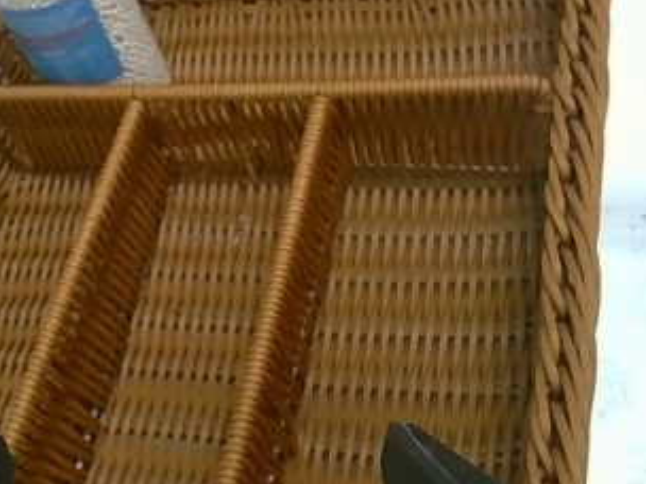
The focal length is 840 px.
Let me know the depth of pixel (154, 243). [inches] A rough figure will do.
It's roughly 15 inches from the lens.
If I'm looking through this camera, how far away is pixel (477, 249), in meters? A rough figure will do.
Roughly 0.35 meters.
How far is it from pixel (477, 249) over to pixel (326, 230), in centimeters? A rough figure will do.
Looks like 6 centimeters.
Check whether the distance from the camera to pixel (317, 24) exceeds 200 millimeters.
yes
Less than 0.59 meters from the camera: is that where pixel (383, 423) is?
yes
